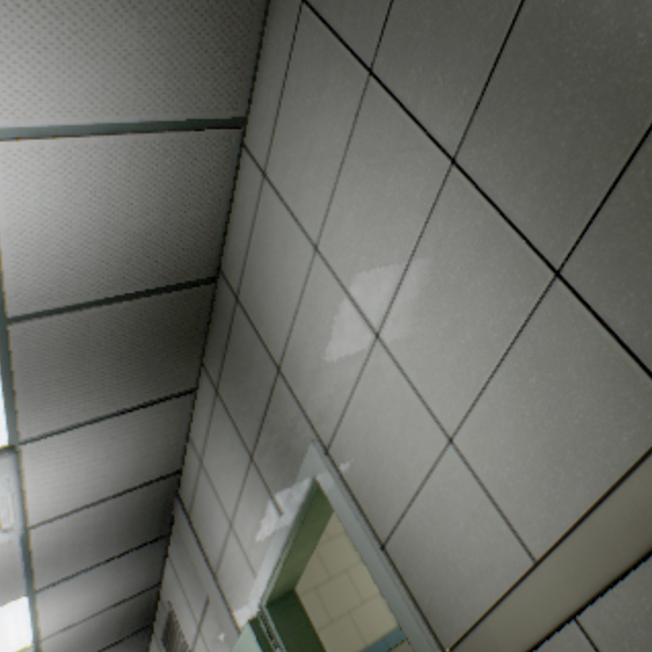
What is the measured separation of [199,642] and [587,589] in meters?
4.88

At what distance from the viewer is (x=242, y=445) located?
4.00m

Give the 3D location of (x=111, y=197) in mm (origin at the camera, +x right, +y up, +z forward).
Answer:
(-875, 558, 2973)

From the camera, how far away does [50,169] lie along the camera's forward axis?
2.74 meters

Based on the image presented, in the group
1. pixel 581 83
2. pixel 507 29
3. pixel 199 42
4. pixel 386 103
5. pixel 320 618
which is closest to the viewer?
pixel 581 83

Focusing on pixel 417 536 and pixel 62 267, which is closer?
pixel 417 536

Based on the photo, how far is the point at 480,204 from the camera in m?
1.83

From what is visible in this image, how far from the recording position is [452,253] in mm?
1993

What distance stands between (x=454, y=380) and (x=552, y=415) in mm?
418

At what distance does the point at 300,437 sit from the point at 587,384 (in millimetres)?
1858

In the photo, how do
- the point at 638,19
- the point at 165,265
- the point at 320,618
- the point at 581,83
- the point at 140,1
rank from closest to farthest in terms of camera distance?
the point at 638,19 → the point at 581,83 → the point at 140,1 → the point at 165,265 → the point at 320,618

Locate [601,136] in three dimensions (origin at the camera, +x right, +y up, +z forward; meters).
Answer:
(0.65, 0.45, 1.42)

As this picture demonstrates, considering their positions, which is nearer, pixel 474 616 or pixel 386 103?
pixel 386 103

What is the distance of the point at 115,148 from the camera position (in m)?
2.79

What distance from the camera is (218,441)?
4.36 meters

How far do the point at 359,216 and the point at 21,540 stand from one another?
3.61m

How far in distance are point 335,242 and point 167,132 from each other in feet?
2.86

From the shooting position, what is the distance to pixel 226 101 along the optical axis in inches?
112

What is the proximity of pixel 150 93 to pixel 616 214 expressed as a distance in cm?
193

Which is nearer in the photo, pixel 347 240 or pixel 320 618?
pixel 347 240

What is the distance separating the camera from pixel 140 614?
697cm

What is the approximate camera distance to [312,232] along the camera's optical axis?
2718 millimetres

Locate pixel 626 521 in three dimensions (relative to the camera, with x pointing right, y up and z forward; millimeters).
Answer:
(763, -496, 1595)
